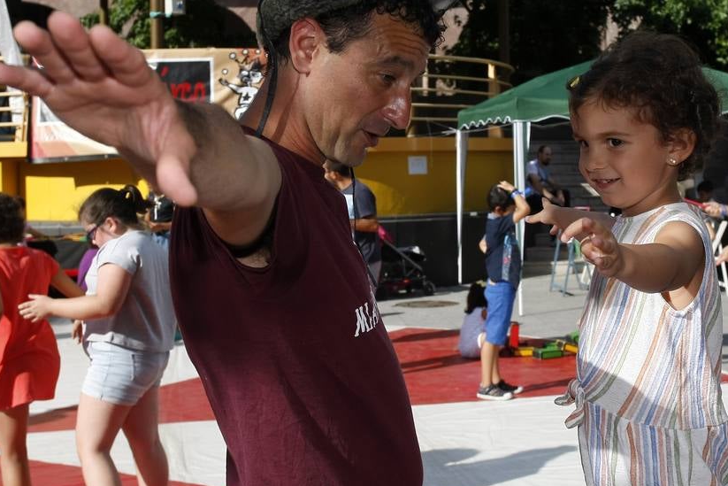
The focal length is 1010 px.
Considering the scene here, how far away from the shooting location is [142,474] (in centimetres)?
456

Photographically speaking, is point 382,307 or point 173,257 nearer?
point 173,257

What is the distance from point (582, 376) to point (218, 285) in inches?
52.2

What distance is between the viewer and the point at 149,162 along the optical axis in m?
1.20

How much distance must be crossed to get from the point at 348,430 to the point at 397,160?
41.4 feet

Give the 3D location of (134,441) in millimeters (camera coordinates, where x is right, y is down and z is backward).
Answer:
(-997, 864, -4524)

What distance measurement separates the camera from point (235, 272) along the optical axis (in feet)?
4.84

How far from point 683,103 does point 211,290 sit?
1384 millimetres

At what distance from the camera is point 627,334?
2.45 meters

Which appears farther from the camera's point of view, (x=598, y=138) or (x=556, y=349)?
(x=556, y=349)

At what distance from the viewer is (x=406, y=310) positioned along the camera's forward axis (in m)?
11.9

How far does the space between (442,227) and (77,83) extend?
13207 mm

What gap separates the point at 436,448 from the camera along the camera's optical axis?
6.03 metres

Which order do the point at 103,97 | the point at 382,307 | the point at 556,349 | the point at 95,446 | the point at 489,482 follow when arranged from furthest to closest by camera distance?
the point at 382,307 → the point at 556,349 → the point at 489,482 → the point at 95,446 → the point at 103,97

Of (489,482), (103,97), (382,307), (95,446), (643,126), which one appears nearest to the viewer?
(103,97)

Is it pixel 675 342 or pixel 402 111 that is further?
pixel 675 342

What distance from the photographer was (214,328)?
157 cm

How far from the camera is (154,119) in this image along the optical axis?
1.18 meters

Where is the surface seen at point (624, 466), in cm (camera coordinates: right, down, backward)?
(63, 54, -243)

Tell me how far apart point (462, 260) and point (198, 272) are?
43.0ft

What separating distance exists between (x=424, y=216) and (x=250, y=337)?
1274cm

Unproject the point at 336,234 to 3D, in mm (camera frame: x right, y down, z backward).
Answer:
(-43, -14, -1617)

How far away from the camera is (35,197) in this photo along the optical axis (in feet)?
48.7
